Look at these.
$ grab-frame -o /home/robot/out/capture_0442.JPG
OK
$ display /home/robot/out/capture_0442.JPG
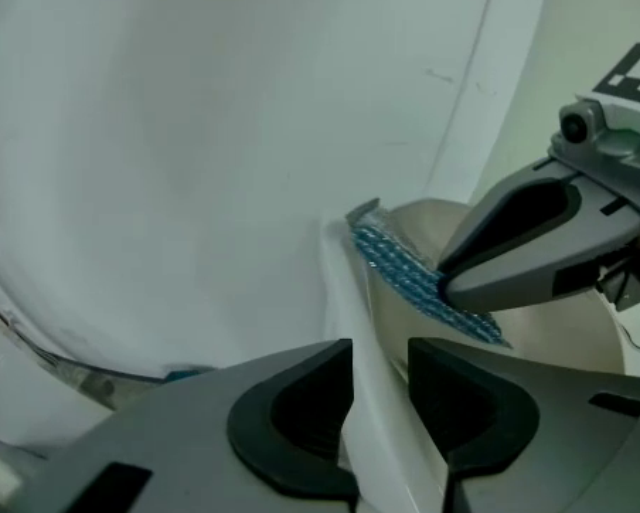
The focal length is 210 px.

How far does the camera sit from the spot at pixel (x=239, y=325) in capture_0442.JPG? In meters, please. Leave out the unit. 0.470
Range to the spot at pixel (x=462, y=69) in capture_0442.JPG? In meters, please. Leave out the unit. 0.164
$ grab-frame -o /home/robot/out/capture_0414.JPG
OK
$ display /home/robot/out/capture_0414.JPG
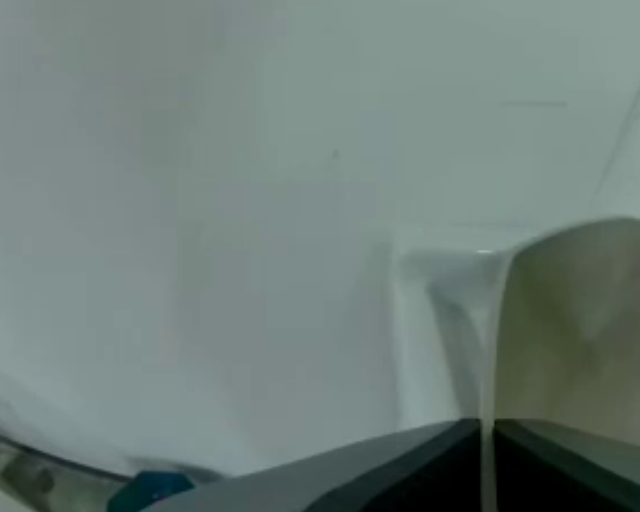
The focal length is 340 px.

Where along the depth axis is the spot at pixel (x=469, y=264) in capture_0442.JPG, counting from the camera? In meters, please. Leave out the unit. 0.092
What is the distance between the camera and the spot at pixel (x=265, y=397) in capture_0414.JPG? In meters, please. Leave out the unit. 0.415
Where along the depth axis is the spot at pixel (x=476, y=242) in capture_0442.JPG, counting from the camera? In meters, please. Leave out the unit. 0.100
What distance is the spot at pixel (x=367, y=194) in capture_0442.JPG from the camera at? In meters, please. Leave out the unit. 0.285
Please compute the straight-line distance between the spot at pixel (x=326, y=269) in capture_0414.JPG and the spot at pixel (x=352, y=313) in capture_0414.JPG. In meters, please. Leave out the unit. 0.051
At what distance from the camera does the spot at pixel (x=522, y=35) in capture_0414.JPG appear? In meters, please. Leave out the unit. 0.156
